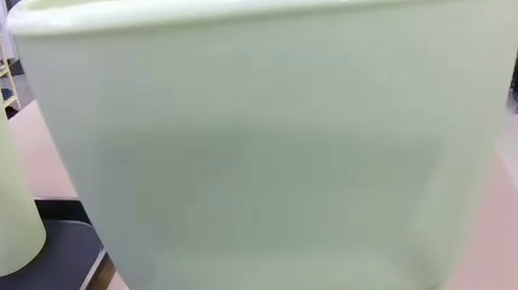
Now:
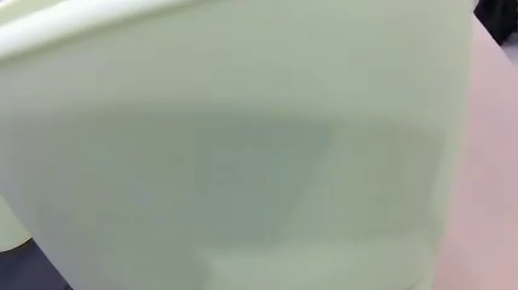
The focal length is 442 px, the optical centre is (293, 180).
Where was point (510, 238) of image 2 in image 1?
out of view
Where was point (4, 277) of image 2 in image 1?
out of view
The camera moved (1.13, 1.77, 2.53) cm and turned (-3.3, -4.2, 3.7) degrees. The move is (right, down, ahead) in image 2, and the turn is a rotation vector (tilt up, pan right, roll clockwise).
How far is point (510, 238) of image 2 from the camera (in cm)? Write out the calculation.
Same point in image 1: out of view, so can't triangulate
Depth by eye ≈ 20.4 cm
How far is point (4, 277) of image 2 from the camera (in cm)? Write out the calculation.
Same point in image 1: out of view, so can't triangulate
Depth by eye ≈ 23.9 cm
